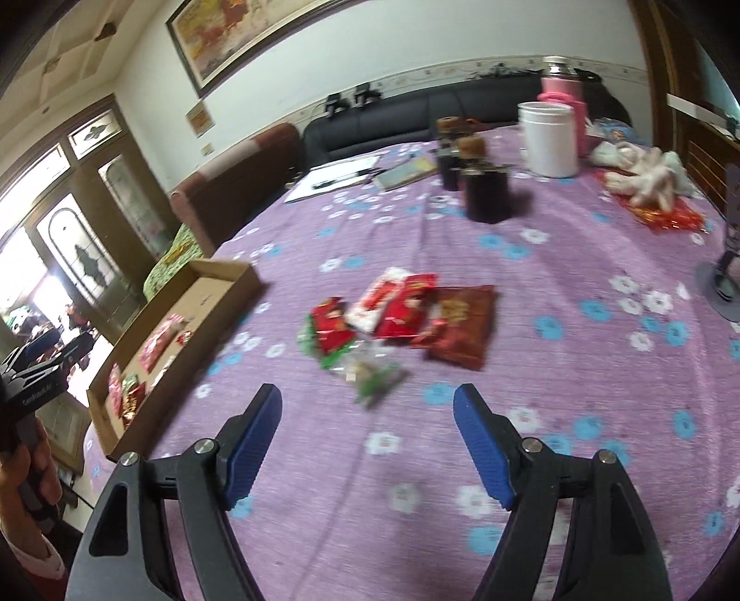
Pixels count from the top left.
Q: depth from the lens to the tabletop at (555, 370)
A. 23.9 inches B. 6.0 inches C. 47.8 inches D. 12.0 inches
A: B. 6.0 inches
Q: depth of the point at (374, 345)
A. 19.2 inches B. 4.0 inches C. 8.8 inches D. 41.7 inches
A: C. 8.8 inches
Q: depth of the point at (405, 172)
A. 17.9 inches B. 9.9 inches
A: A. 17.9 inches
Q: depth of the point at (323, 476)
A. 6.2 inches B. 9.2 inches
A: A. 6.2 inches
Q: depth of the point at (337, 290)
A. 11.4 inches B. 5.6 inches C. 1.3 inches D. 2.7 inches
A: A. 11.4 inches
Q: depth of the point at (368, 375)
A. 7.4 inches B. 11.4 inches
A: A. 7.4 inches
